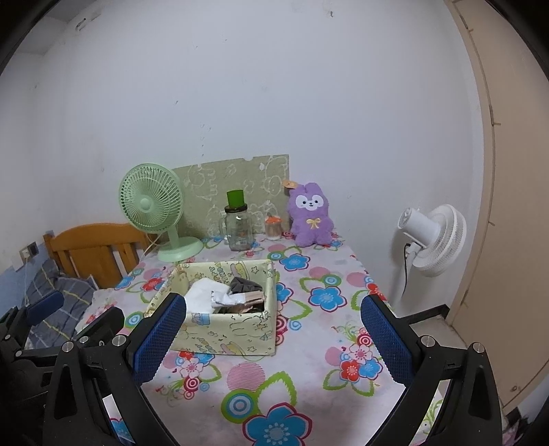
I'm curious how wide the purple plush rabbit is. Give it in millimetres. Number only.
125
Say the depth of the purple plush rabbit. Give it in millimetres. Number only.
650
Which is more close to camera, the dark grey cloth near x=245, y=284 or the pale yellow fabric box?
pale yellow fabric box
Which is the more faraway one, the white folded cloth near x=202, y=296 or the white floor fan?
white floor fan
